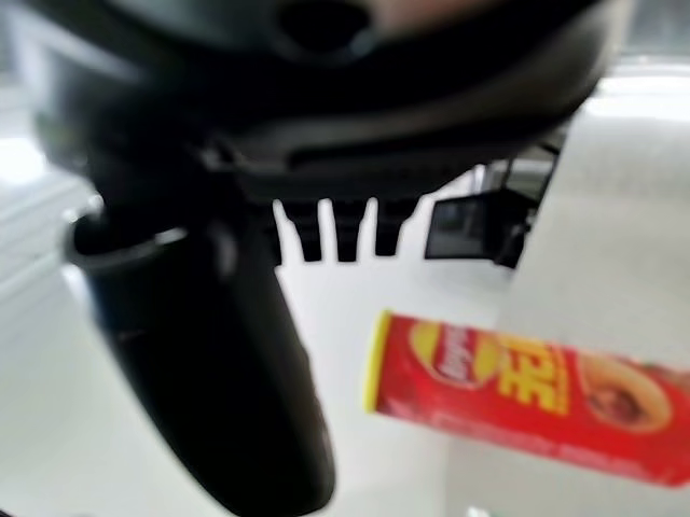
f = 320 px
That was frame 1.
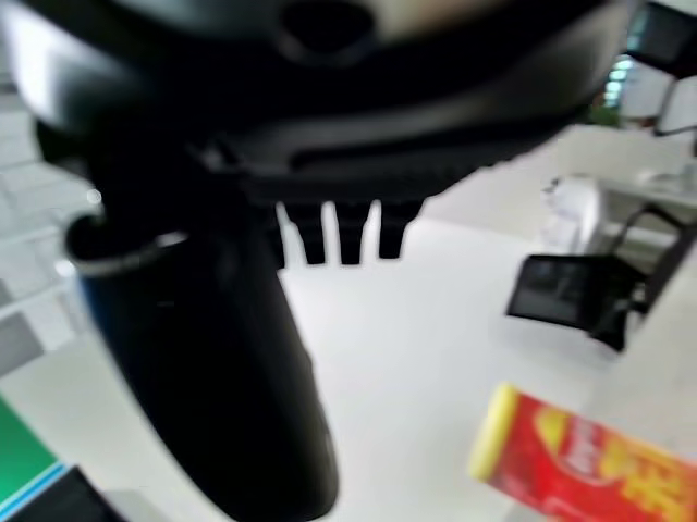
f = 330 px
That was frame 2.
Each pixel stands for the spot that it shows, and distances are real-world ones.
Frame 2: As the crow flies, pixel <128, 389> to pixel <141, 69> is 61 millimeters.
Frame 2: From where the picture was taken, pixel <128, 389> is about 70 millimeters away.
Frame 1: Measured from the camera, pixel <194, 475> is 74 millimeters away.
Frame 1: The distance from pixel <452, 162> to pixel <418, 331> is 135 millimeters.
